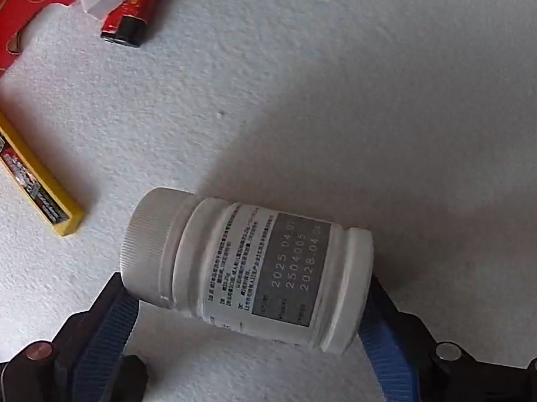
To set a cup down right next to the red lighter, which side of the image should it go on, left or right?
=> left
A pointer held at the white pill bottle at pixel (x=247, y=269) should indicate the red lighter. Which way in the image does it aim horizontally, left or right?
=> left
